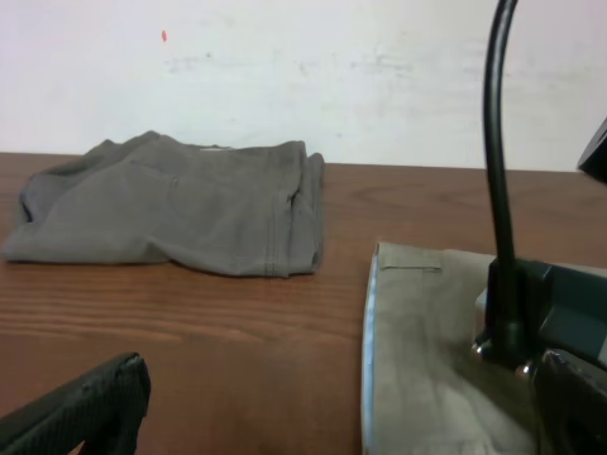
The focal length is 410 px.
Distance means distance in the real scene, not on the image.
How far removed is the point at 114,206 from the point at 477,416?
0.369 metres

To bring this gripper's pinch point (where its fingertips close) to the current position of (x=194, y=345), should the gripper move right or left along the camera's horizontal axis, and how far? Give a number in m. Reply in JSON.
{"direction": "left", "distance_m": 0.090}

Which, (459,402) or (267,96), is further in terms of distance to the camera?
(267,96)

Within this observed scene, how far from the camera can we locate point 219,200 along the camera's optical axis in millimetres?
448

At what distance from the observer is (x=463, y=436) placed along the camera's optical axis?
0.795ft

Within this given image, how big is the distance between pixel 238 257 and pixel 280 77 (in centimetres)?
27.8

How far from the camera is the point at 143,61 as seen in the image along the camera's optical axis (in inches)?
21.57

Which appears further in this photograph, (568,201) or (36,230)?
(568,201)

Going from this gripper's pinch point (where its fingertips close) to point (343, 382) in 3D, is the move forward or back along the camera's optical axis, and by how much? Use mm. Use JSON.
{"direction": "forward", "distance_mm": 194}

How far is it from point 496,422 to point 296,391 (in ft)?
0.432

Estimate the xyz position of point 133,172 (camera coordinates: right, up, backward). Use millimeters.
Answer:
(-182, 59, -463)

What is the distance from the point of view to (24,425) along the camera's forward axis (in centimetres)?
6.5

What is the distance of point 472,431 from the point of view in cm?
24.4

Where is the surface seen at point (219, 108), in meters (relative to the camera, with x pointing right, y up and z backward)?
(-0.113, 0.163, -0.572)

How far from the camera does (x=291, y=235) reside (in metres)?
0.404

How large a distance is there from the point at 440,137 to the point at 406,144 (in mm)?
50

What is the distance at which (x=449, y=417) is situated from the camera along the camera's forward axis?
25.3 centimetres

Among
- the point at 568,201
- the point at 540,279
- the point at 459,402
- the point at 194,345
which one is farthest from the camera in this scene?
the point at 568,201

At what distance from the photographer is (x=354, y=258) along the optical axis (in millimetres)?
411

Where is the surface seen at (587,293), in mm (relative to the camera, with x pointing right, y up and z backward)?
(115, -27, -155)

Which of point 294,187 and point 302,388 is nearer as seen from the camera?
point 302,388

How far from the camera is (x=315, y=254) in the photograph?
39.3cm

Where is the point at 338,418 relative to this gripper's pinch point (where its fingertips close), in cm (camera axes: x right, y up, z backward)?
(1.4, -9.1, -17.0)

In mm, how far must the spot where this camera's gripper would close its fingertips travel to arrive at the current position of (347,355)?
223

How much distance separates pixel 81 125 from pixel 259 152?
0.259m

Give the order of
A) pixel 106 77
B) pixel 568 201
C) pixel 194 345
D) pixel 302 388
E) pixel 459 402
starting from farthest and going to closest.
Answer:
pixel 106 77 → pixel 568 201 → pixel 194 345 → pixel 302 388 → pixel 459 402

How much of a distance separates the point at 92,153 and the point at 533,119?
2.006ft
